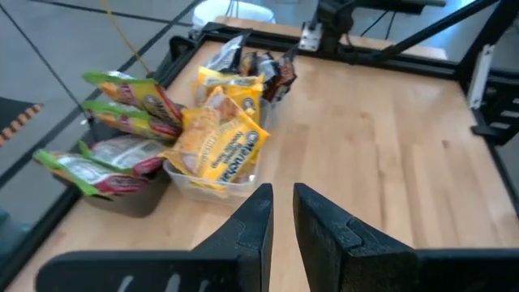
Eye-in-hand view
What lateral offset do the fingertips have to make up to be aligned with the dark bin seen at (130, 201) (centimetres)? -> Approximately 20.4 centimeters to the left.
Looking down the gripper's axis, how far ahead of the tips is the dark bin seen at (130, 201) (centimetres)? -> That'd be 23.6 centimeters.
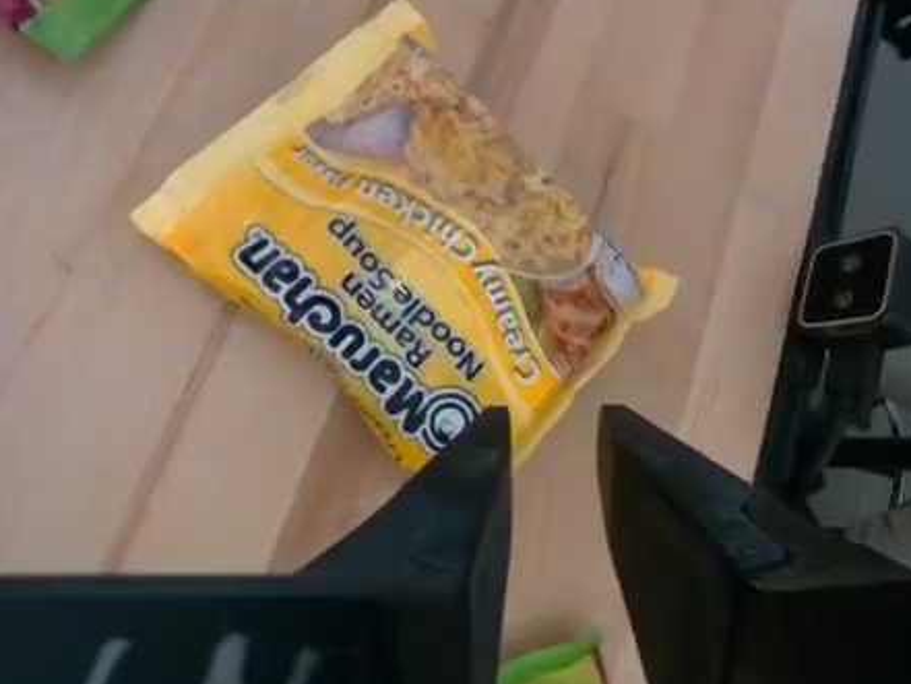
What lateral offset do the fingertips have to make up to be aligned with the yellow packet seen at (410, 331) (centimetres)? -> Approximately 3.8 centimeters to the left.
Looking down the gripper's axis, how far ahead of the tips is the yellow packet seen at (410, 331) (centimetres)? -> That'd be 10.6 centimeters.
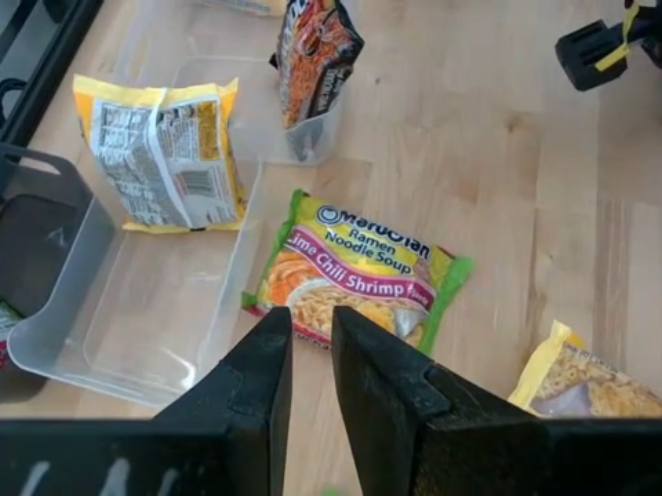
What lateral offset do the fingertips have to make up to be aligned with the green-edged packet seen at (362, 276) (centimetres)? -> Approximately 5.3 centimeters to the right.
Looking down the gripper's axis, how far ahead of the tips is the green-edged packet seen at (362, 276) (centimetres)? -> That'd be 20.8 centimeters.
